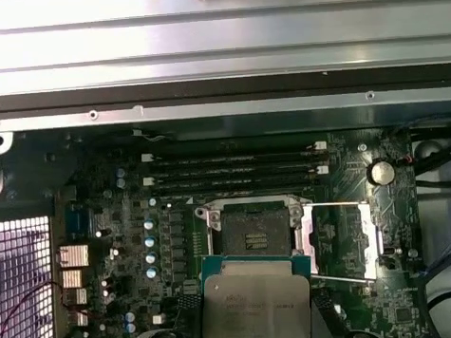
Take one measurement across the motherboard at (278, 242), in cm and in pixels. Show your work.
Actual span ≈ 29.9 cm
Endpoints: (60, 248), (420, 239)
Apparent span = √((420 − 60)² + (248 − 239)²) = 360 px
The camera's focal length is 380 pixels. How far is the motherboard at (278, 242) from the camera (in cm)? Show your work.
Depth = focal length × actual span / apparent span = 380 × 29.9 / 360 = 31.6 cm
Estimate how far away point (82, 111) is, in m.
0.187
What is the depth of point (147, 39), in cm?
36.4
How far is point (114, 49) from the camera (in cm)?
36.4
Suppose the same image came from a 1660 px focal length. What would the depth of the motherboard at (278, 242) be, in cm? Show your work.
Depth = focal length × actual span / apparent span = 1660 × 29.9 / 360 = 137.9 cm
